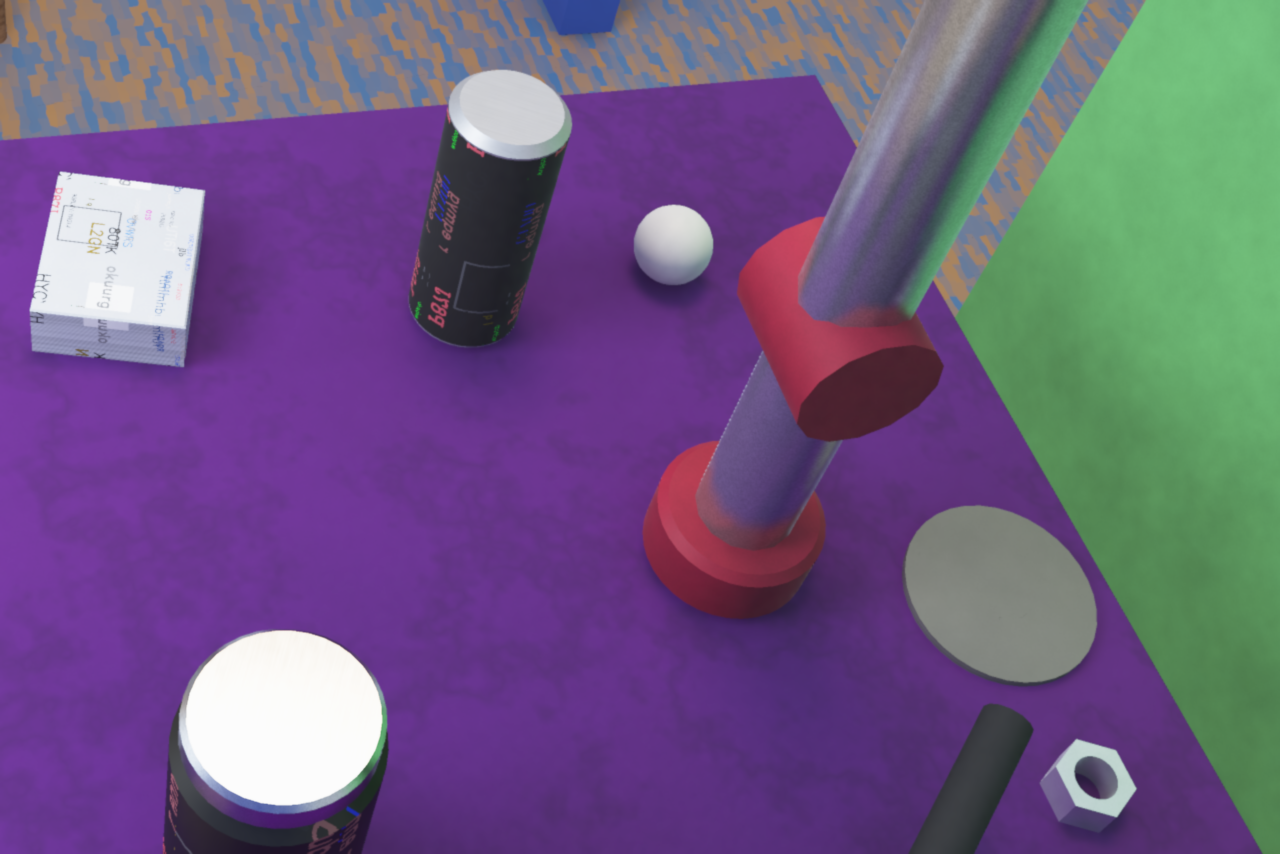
Query: camera to the nut at pixel [1103, 777] distance pls
Tell me briefly.
Result: The nut at pixel [1103, 777] sits about 74.2 cm away.
Query: camera to the ball at pixel [673, 245] distance pls
Tell me briefly.
Result: The ball at pixel [673, 245] sits about 83.4 cm away.
Query: camera to the coaster at pixel [999, 596] distance pls
Tell me briefly.
Result: The coaster at pixel [999, 596] sits about 79.2 cm away.
Query: camera to the can at pixel [487, 206] distance pls
Tell me briefly.
Result: The can at pixel [487, 206] sits about 72.8 cm away.
Query: camera to the spot at pixel [616, 445] distance pls
Tell me briefly.
Result: The spot at pixel [616, 445] sits about 79.6 cm away.
Query: camera to the spot at pixel [1004, 709] distance pls
Tell me briefly.
Result: The spot at pixel [1004, 709] sits about 67.0 cm away.
